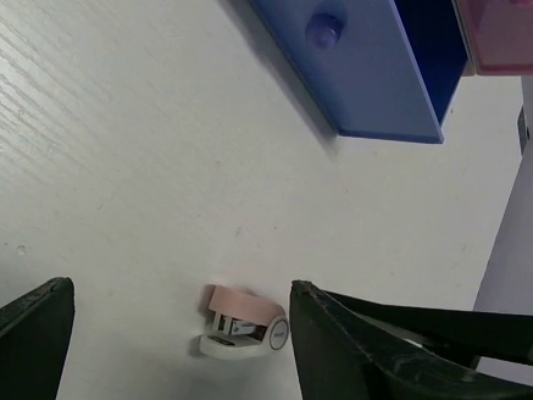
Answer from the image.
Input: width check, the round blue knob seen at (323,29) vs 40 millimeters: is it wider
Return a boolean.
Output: false
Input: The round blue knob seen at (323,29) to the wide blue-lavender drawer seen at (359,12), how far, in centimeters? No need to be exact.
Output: 2 centimeters
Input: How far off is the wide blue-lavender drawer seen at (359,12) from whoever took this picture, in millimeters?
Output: 244 millimeters
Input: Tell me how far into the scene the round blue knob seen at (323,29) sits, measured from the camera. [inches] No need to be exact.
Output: 10 inches
